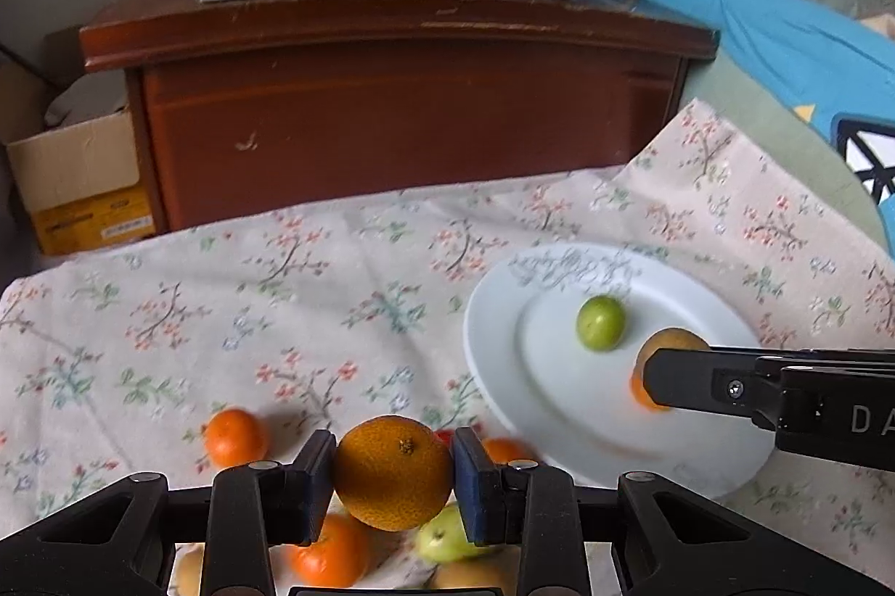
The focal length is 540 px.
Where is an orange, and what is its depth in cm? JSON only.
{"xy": [390, 467], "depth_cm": 13.5}
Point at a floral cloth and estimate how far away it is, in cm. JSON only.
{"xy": [313, 316], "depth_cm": 32.3}
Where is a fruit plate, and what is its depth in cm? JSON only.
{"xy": [560, 394], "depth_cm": 28.3}
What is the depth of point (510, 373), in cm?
28.4
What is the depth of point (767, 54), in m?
0.333
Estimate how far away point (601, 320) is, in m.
0.294
